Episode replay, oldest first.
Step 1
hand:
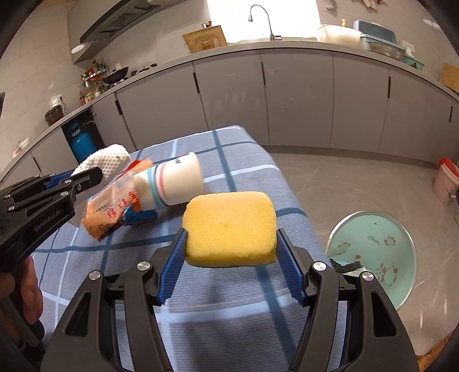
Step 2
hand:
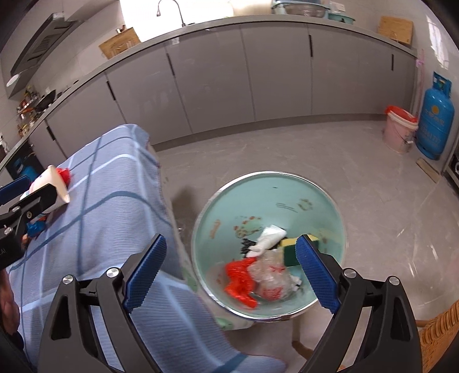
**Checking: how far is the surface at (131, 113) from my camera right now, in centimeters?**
98.7 cm.

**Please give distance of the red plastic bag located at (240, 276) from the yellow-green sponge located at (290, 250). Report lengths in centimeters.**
10.1 cm.

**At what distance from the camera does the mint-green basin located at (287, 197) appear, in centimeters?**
31.1 cm.

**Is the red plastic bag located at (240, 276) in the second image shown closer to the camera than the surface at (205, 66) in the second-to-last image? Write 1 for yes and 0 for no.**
1

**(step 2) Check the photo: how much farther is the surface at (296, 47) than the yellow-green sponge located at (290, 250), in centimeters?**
46.5 cm.

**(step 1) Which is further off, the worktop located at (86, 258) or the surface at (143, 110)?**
The surface at (143, 110).

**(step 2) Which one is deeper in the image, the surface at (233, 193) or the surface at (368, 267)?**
The surface at (368, 267).

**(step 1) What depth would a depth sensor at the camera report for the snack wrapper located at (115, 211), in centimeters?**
23.5 cm.

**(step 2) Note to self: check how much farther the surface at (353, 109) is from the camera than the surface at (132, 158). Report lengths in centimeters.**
75.9 cm.

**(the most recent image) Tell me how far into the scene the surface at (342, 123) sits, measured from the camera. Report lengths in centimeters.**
109.5 cm.

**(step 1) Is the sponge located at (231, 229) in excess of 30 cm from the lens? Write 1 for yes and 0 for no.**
0

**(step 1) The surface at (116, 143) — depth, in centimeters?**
152.9 cm.

